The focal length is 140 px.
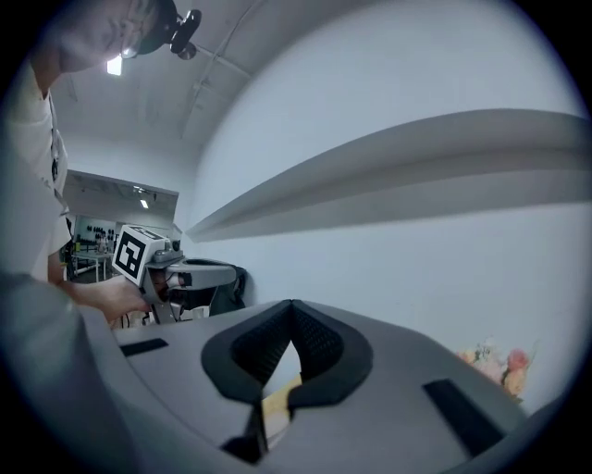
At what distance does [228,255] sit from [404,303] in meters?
1.084

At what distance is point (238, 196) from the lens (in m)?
0.619

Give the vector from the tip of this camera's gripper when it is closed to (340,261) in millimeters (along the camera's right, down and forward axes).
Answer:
(160, 38, 332)

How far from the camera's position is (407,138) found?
0.221 m

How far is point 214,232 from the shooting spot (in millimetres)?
1343

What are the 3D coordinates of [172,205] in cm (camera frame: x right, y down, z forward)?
(-526.8, -119.9, 490.0)

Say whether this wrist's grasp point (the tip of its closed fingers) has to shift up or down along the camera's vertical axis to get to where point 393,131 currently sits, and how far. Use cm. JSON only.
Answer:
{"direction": "up", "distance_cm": 26.3}

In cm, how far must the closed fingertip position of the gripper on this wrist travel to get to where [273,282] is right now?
57.6

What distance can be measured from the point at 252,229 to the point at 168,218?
652.9cm

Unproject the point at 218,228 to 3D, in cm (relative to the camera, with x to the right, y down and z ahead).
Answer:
(-72.0, -5.1, 125.0)

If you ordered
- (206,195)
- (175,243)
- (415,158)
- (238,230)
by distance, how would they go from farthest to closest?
1. (206,195)
2. (238,230)
3. (415,158)
4. (175,243)

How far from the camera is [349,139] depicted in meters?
0.272

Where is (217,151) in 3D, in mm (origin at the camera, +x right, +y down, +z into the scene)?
(-736, -798, 1146)

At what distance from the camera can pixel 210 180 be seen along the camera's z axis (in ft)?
3.630

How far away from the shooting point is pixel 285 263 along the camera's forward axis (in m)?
0.606

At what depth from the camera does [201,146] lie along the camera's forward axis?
225.5cm

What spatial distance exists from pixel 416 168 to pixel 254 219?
782mm

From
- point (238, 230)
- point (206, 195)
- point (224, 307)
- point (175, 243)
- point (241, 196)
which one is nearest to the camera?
point (175, 243)

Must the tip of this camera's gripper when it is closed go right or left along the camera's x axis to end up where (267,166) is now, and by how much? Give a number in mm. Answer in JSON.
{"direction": "left", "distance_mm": 89}

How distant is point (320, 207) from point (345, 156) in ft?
0.717

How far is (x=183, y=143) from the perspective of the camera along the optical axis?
6.549 feet

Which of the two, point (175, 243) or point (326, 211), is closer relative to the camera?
point (175, 243)

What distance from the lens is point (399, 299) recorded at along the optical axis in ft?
1.004

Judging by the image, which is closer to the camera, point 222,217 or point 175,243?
point 175,243

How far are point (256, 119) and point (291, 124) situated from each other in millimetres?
405

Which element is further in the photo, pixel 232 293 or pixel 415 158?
pixel 232 293

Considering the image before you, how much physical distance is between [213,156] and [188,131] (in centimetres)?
155.4
